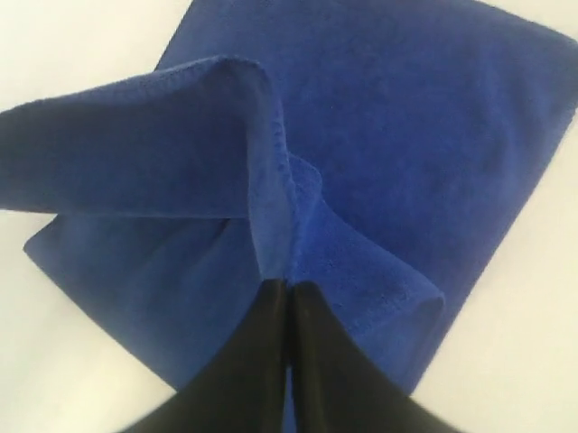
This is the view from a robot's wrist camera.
Q: Are the camera and the towel near (388, 134) separated by more than 54 cm?
[a] No [b] Yes
A: [a]
Q: What distance separates the point at (313, 413) from the camera?
[a] 1.6 cm [b] 6.4 cm [c] 0.8 cm [d] 3.2 cm
A: [b]
Q: Of the point at (51, 370) and the point at (55, 41), which has the smaller depth?
[a] the point at (55, 41) [b] the point at (51, 370)
A: [b]
Q: Could you estimate how far the point at (160, 285) is from the camera?
[a] 17.7 cm [b] 31.5 cm [c] 10.0 cm [d] 5.6 cm
A: [b]
Q: Give me the depth of the point at (449, 102).
[a] 19.7 cm [b] 29.4 cm
A: [b]
Q: In this picture, how far from the camera is the point at (241, 354)?
[a] 12.4 cm [b] 19.0 cm [c] 8.1 cm
A: [c]
Q: distance camera the point at (266, 354)
[a] 24.2 cm [b] 14.0 cm [c] 8.1 cm
A: [c]
Q: Distance of the point at (160, 285) relative to the towel near (388, 134)?
[a] 36.8 cm [b] 18.8 cm
A: [b]
